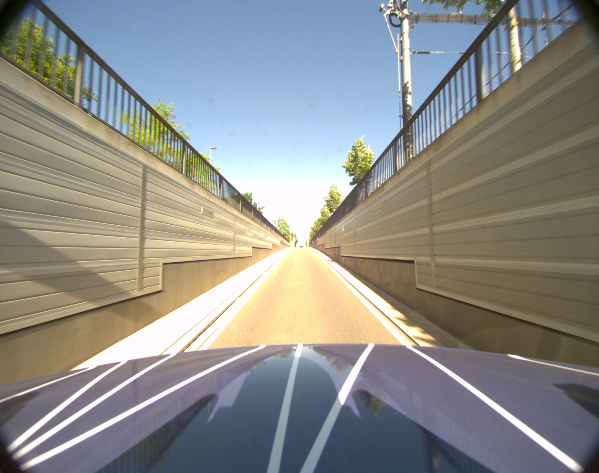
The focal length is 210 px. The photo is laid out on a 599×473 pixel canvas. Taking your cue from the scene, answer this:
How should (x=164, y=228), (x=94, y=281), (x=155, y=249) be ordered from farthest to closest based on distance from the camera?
1. (x=164, y=228)
2. (x=155, y=249)
3. (x=94, y=281)

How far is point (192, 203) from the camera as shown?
17.3ft

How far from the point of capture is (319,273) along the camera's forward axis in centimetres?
984

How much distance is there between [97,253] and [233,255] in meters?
5.56

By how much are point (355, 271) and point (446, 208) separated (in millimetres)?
5484

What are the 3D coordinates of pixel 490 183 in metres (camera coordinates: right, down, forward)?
(2.10, -0.62, 2.33)

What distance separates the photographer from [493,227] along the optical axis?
231cm

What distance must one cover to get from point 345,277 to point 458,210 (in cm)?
587

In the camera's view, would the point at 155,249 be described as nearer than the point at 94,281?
No

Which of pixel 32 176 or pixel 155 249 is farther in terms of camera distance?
pixel 155 249

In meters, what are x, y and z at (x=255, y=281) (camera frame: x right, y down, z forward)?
(-1.74, 1.64, 8.12)

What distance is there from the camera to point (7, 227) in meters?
1.97

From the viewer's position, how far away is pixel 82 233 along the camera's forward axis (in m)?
2.63

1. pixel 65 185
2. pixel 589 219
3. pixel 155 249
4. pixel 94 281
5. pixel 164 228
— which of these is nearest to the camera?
pixel 589 219

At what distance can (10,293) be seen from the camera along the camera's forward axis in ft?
6.50

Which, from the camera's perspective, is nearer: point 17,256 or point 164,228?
point 17,256

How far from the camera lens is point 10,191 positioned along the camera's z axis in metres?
2.00

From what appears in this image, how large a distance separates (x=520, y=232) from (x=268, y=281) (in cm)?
710

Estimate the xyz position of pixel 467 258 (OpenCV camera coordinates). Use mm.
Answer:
(2133, 252, 2692)

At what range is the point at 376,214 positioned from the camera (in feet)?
19.6

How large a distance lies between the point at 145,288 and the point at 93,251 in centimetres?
116

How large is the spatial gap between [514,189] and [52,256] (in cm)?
489

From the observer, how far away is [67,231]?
8.10ft
